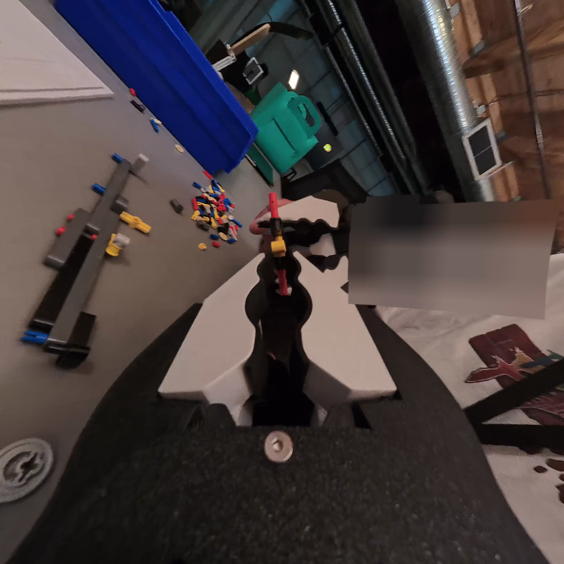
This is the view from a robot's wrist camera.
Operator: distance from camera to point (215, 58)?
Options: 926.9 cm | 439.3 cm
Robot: 439.3 cm
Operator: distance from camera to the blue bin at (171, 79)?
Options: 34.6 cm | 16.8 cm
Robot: 34.6 cm
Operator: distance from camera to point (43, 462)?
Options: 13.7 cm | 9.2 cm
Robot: 9.2 cm
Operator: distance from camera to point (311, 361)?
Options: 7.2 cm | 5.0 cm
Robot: 7.2 cm
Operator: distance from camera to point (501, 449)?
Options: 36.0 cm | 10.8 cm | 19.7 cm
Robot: 19.7 cm
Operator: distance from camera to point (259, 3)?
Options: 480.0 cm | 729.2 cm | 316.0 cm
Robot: 480.0 cm
